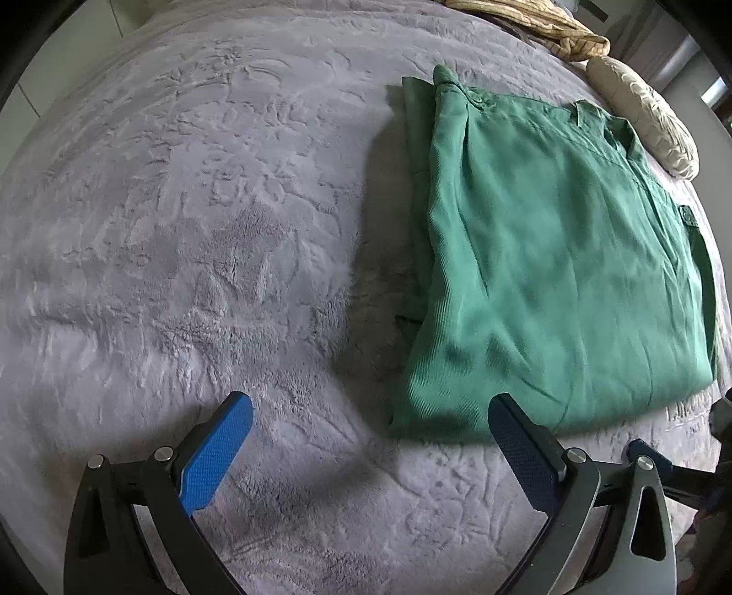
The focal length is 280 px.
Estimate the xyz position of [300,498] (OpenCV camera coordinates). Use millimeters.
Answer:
(-56, 158, 198)

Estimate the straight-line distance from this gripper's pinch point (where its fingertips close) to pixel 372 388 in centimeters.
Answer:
10.6

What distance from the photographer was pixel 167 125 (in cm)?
25.1

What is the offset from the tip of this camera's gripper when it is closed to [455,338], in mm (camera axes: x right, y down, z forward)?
(69, -14, 83)

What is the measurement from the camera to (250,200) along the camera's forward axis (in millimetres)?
252

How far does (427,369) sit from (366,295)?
0.08m

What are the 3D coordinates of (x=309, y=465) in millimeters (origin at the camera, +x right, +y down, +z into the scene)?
(-48, 127, 208)

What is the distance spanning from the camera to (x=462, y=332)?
0.717 ft

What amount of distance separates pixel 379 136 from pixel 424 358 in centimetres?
26.1

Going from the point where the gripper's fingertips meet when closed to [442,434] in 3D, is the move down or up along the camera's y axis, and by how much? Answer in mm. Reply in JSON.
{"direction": "down", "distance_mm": 67}

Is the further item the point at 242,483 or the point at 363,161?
the point at 363,161

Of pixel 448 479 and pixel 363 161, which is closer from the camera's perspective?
pixel 448 479

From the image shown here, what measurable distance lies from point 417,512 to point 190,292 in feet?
0.95

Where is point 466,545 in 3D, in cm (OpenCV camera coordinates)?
(10.0, 23.6, 20.2)

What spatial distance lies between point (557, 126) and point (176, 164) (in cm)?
59.4

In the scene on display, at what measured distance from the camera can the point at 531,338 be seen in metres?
0.24

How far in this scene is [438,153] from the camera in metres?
0.25

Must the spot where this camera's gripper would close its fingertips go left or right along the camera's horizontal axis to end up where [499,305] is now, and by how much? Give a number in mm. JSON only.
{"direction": "right", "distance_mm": 121}

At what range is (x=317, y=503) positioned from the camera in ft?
0.65

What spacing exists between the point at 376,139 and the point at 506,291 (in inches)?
8.86

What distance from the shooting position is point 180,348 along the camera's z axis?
0.22m

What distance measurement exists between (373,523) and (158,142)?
0.50m

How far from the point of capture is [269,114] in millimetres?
279

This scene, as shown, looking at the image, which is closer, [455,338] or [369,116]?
[455,338]

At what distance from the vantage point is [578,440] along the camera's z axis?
9.29 inches
